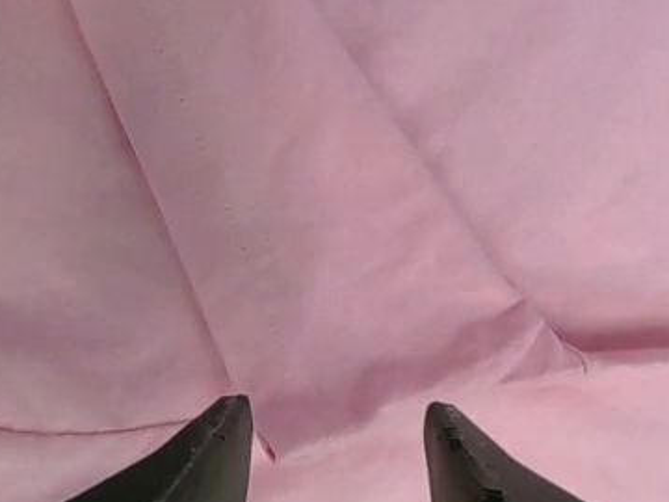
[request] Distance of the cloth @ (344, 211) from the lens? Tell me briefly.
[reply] The cloth @ (344, 211) sits about 201 mm away.
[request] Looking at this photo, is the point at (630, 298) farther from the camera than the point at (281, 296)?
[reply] yes
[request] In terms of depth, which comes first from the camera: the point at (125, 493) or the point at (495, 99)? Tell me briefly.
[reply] That's the point at (125, 493).
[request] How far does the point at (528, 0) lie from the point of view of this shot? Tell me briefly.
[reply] 208 mm.
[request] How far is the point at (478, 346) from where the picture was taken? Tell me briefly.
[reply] Estimated at 222 mm.
